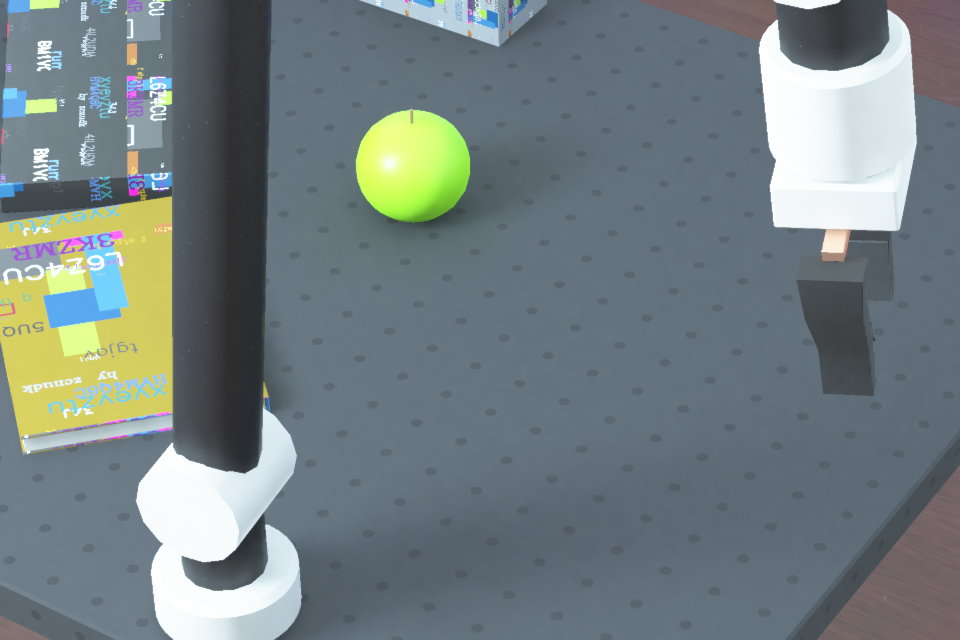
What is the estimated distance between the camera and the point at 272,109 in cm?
221.3

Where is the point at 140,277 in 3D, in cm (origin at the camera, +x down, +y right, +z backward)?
(-2.7, -21.6, -204.4)

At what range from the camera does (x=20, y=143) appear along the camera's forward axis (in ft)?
7.035

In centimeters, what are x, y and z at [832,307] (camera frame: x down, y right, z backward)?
(-0.6, 15.7, -142.5)

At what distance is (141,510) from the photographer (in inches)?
68.92

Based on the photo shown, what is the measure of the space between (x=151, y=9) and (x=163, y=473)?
24.74 inches

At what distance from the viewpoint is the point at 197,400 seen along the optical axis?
169.5 cm

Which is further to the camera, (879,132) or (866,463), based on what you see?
(866,463)

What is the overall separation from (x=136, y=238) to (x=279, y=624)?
0.378 metres

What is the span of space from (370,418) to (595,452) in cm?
14.0

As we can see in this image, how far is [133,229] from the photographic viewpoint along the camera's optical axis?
208.4 centimetres

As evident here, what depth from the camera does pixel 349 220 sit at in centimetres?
211.0

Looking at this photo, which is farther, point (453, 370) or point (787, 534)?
point (453, 370)

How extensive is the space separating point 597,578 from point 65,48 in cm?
63.3

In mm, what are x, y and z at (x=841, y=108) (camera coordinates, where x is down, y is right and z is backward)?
(-91, 156, -1383)

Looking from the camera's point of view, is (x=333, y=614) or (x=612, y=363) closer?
(x=333, y=614)

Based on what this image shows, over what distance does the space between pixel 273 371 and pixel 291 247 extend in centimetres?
12.8

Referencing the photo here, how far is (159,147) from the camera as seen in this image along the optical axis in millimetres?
2138

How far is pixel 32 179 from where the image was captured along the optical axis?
211.2cm

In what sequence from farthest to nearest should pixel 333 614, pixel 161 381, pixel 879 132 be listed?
pixel 161 381 → pixel 333 614 → pixel 879 132

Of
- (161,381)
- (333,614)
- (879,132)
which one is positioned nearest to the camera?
(879,132)

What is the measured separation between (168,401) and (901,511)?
1.462 feet

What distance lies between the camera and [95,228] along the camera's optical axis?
2.086 meters
